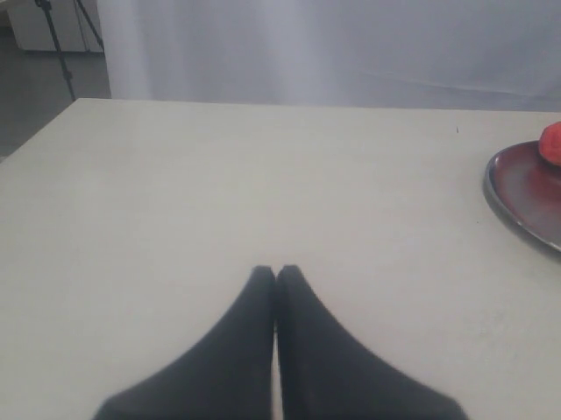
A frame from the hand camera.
distance camera the point at <507, 393>
Tell me briefly.
Estimated at 0.279 meters.
distance camera the point at <132, 342>
Tell me briefly.
Estimated at 0.316 meters.
distance camera the point at <376, 162>
Tell me briefly.
Estimated at 0.530 meters.
distance camera the point at <463, 270>
Tell me briefly.
Estimated at 0.372 meters.
